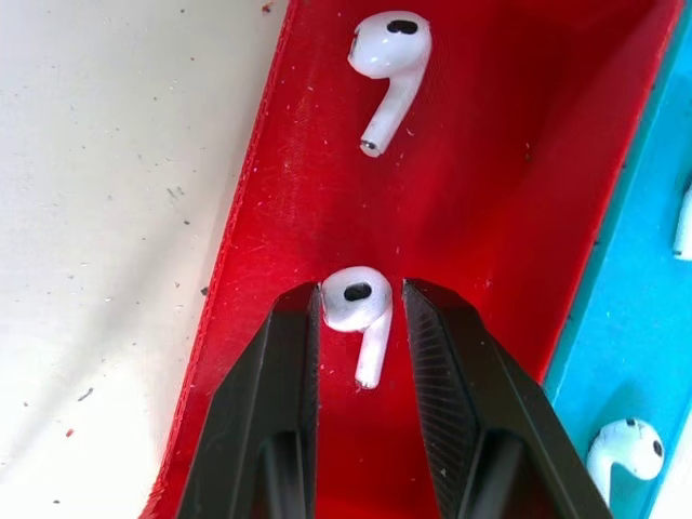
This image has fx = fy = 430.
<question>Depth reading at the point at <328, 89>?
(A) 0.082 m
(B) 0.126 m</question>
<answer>B</answer>
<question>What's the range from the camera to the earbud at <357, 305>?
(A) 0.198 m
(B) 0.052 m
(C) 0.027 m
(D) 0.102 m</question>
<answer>D</answer>
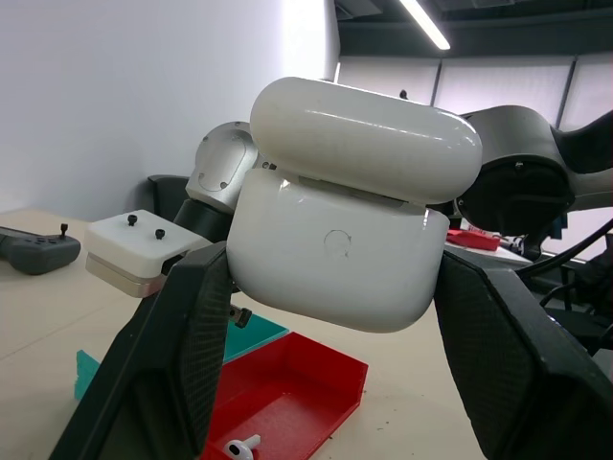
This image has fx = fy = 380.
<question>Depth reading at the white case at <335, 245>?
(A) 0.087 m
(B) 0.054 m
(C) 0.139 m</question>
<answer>A</answer>
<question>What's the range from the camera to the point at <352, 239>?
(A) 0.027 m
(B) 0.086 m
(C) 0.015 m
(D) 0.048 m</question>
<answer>B</answer>
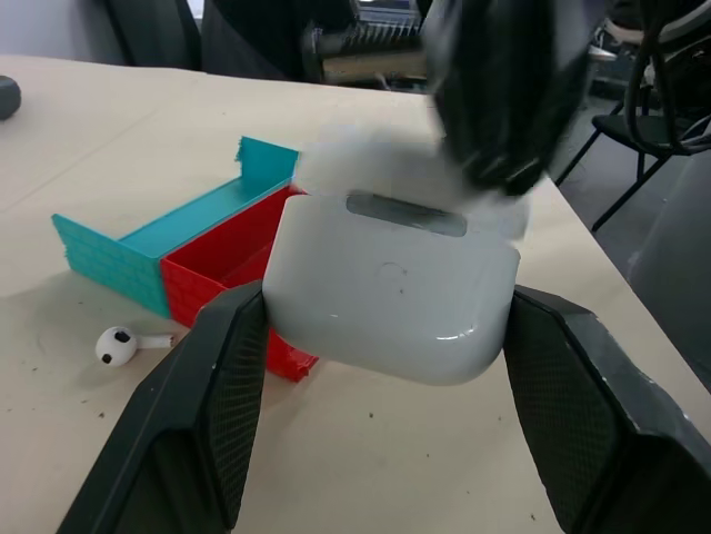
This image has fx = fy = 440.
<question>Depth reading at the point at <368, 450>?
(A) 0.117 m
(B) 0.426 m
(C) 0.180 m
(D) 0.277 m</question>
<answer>C</answer>
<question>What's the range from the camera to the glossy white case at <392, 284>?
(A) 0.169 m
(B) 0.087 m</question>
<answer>B</answer>
